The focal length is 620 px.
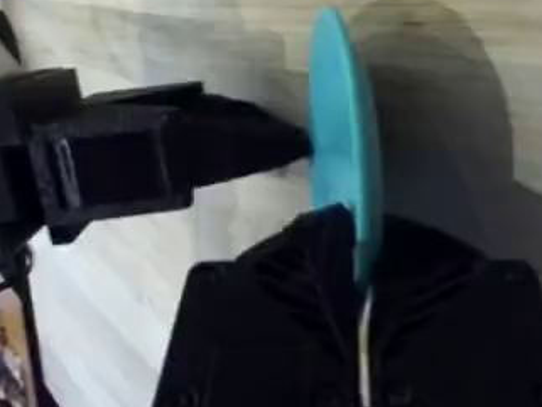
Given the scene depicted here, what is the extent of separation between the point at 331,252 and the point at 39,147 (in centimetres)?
12.5

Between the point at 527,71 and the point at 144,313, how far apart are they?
391 mm

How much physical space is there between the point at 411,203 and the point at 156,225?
25.3cm

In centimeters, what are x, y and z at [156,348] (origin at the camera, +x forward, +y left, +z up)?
(50.0, 8.7, -11.2)

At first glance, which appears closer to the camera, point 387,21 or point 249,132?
point 387,21

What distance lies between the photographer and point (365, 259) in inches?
6.34

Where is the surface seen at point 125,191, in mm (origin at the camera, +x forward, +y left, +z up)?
(238, 53, 5)

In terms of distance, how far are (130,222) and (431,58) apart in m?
0.328

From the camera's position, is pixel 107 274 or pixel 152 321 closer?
pixel 152 321

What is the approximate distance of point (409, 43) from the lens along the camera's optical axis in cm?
21.4

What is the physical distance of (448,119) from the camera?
0.208 m

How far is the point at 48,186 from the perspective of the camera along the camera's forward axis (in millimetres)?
238

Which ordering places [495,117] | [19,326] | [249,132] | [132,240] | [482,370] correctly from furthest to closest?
1. [19,326]
2. [132,240]
3. [249,132]
4. [495,117]
5. [482,370]

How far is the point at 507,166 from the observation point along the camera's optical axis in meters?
0.191

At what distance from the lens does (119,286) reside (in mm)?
542

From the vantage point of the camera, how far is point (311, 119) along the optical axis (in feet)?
0.814

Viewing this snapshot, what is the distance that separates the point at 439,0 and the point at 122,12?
10.65 inches

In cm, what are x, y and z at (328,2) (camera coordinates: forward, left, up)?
(24.6, -2.3, 8.2)

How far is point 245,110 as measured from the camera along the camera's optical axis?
0.292 metres

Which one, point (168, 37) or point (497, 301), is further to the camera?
point (168, 37)

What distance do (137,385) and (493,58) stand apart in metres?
0.458

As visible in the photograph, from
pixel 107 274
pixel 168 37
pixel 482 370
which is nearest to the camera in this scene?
pixel 482 370

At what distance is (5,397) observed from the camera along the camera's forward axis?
145.3cm
